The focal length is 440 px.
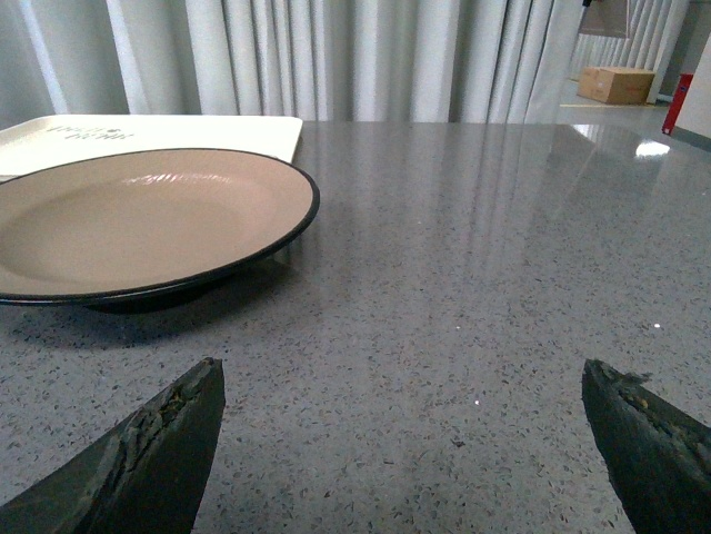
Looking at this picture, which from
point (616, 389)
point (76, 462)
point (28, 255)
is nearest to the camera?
point (76, 462)

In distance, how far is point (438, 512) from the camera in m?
0.16

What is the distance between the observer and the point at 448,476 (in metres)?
0.17

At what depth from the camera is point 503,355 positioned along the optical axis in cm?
23.3

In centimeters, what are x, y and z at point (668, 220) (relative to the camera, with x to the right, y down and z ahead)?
(27.9, -4.6, 39.1)

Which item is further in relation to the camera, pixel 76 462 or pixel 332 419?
pixel 332 419

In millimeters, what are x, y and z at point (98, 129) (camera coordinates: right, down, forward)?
(-367, -203, 625)

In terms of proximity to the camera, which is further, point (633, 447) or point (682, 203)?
point (682, 203)

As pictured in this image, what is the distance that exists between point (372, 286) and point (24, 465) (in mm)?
196

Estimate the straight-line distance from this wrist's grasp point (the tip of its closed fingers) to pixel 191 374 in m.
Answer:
0.04

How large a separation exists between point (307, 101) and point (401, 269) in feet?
1.59

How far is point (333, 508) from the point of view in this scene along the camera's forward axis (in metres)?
0.16

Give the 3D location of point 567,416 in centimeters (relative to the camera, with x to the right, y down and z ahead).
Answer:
(9.5, 6.5, 19.7)

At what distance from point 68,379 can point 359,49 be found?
0.62 metres

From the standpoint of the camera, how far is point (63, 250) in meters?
0.27

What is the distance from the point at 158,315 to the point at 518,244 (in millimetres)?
263

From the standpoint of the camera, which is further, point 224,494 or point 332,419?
point 332,419

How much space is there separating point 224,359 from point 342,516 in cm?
10.2

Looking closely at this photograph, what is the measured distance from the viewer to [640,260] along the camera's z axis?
1.065 ft

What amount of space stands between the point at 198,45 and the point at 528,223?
1.790 ft

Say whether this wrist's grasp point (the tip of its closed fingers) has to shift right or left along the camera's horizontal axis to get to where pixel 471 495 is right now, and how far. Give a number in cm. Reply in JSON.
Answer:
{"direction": "right", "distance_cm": 3.5}

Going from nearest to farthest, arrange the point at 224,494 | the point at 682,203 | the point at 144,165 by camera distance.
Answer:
the point at 224,494
the point at 144,165
the point at 682,203

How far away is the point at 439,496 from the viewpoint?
164 millimetres

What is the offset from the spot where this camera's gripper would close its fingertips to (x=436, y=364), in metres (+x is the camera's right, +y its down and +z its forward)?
(0.033, 0.024, 0.125)

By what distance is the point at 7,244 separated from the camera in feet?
0.85

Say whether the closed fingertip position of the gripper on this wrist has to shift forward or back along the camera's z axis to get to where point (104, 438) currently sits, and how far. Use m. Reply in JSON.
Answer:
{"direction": "back", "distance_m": 0.029}

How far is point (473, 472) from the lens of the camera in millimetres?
173
